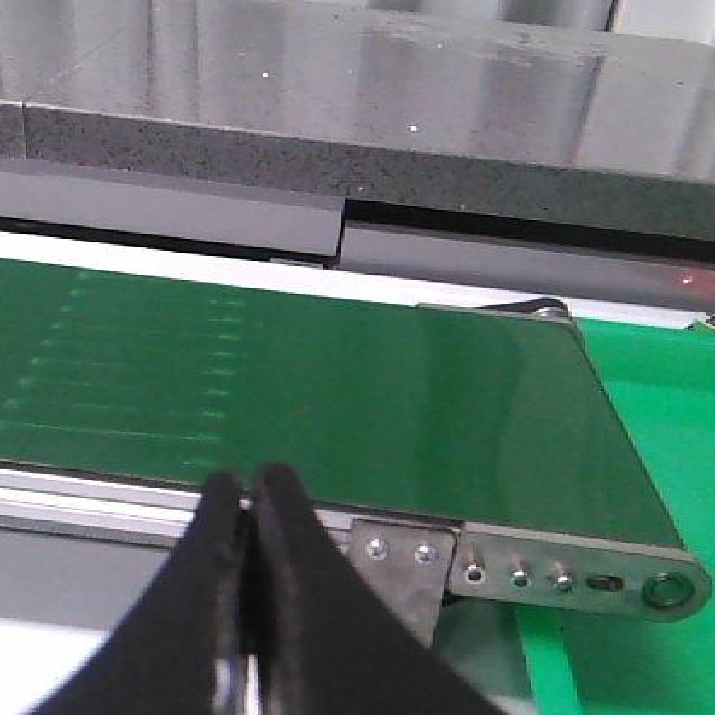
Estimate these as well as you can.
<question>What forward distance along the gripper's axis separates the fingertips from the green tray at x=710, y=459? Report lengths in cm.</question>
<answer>28.2 cm</answer>
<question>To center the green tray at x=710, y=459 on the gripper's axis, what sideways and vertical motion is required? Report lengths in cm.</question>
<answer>23.4 cm to the right; 15.6 cm down</answer>
